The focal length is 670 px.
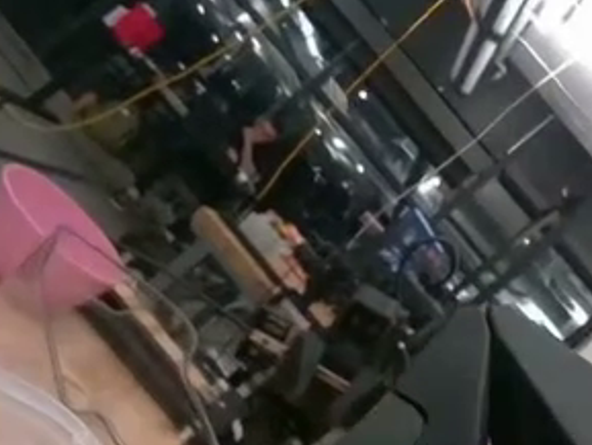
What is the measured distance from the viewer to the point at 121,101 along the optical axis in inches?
186.47

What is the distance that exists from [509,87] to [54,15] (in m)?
3.237

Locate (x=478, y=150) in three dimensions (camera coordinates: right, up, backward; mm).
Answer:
(1341, 531, -4751)

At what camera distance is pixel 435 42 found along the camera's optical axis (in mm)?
4848

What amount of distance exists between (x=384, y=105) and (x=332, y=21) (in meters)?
0.728

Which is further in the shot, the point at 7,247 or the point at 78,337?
the point at 78,337

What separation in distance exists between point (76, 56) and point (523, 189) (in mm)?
3260

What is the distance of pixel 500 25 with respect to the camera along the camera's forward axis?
3.231 meters

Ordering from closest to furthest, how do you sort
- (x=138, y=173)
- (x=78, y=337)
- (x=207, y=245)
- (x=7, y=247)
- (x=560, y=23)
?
(x=7, y=247) → (x=78, y=337) → (x=207, y=245) → (x=560, y=23) → (x=138, y=173)

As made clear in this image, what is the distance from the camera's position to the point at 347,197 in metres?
4.585

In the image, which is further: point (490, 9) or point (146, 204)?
point (146, 204)

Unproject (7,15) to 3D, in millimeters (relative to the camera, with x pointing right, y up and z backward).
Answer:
(-1898, 1395, -4913)

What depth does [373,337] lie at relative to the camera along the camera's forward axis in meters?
0.623

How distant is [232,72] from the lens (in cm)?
472.1

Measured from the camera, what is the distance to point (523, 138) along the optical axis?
4833 millimetres

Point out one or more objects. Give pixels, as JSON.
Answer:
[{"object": "pink bowl", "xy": [41, 224]}]

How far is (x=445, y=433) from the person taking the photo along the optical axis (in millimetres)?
63

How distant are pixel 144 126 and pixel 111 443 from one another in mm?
4265
